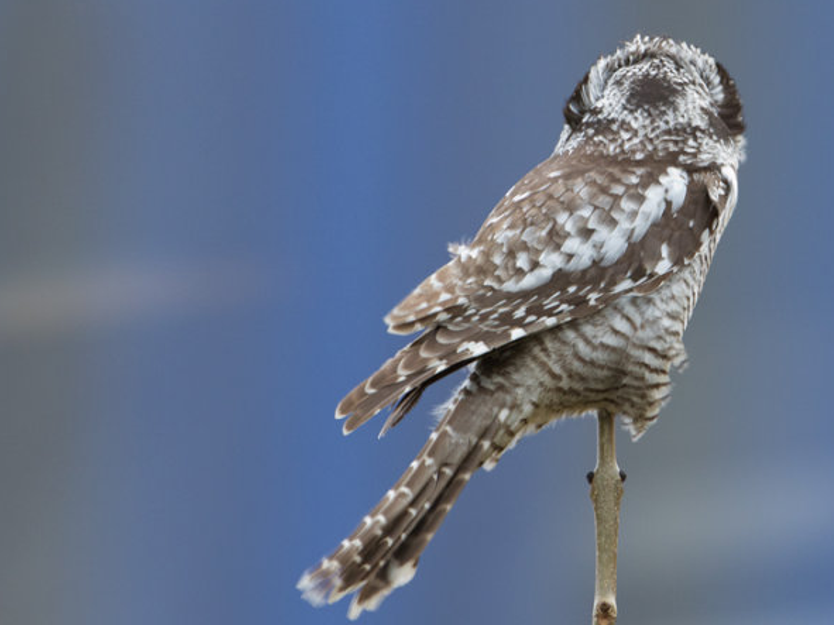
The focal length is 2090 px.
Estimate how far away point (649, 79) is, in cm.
122.2
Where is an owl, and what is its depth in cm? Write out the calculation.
Position in the image: (553, 298)
Opposite edges: (321, 603), (723, 69)
Apparent size = √((723 − 321)² + (603 − 69)²) = 668 px
True size ≈ 36.3 cm
Distance from the camera = focal length × true size / apparent size = 2090 × 36.3 / 668 = 113.6 cm
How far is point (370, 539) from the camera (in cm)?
104.8
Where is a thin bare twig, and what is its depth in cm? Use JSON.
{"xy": [607, 543], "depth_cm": 110.6}
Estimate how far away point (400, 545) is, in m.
1.06
